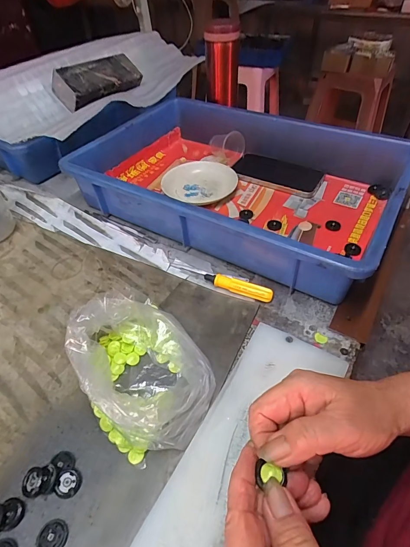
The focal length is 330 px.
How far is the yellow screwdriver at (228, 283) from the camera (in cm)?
39.1
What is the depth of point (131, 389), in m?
0.270
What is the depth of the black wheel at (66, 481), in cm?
25.8
